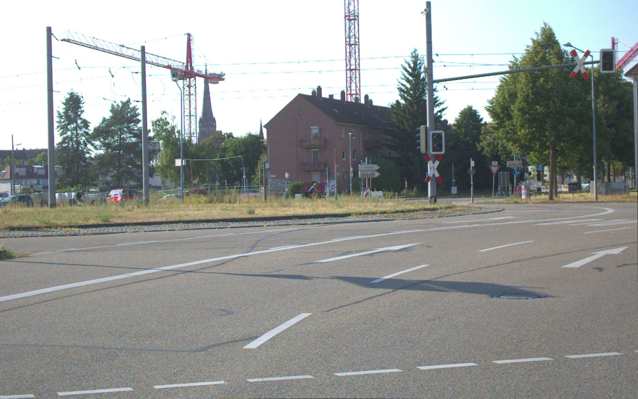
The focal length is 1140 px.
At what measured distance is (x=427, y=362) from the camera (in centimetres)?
935

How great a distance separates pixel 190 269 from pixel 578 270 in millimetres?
6321

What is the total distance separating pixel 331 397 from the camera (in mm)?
7933

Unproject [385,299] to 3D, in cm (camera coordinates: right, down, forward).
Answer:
(85, 129, 1422)

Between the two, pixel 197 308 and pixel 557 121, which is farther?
pixel 557 121

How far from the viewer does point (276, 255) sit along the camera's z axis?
2162cm

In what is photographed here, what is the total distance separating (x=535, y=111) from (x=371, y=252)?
188 ft

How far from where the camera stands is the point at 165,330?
11460 mm

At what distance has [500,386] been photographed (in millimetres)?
8399

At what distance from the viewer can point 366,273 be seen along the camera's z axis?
17907 millimetres

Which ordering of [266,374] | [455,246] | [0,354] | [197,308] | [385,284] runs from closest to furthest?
[266,374] → [0,354] → [197,308] → [385,284] → [455,246]

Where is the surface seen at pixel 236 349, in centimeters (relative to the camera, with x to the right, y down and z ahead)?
(-73, 137, 1024)

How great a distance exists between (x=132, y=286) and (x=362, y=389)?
8.52 metres

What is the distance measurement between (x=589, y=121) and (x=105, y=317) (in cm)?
6869

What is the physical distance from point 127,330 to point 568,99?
67.6 metres

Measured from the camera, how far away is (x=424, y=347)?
10215 mm

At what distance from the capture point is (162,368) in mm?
9182

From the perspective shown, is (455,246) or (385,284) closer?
(385,284)

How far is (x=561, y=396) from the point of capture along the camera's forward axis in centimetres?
798

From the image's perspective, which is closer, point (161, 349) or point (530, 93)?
point (161, 349)

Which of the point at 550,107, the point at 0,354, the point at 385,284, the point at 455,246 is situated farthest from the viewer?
the point at 550,107

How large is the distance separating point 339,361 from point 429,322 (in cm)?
271

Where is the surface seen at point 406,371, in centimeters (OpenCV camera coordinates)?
(72, 141, 916)
